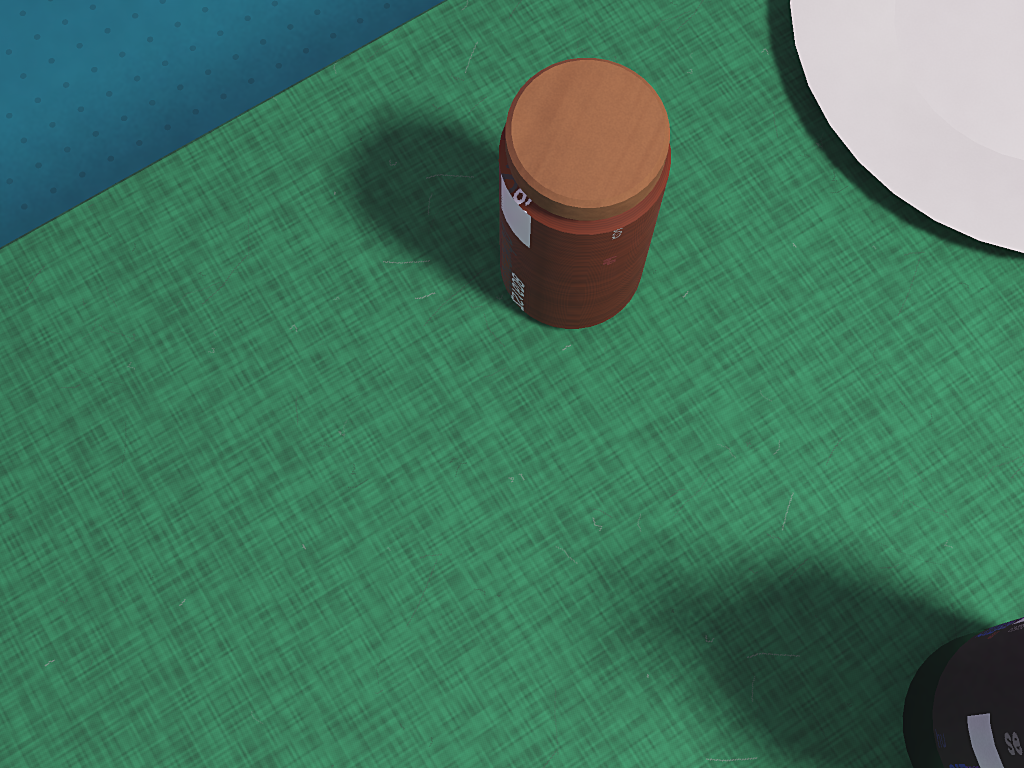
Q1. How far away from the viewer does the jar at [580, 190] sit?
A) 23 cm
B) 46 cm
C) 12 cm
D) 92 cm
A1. B)

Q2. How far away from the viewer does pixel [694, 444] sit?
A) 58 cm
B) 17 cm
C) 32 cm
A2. A)

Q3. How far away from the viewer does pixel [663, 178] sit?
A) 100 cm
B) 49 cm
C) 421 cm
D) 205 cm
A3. B)

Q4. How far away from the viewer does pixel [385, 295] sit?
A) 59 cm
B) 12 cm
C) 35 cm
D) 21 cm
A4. A)

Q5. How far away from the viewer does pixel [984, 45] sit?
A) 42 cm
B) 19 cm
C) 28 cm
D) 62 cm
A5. D)

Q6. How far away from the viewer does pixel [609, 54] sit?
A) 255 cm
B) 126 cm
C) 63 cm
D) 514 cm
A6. C)

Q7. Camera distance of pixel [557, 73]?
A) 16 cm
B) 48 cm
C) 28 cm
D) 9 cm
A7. B)

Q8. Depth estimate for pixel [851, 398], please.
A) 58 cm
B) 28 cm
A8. A)

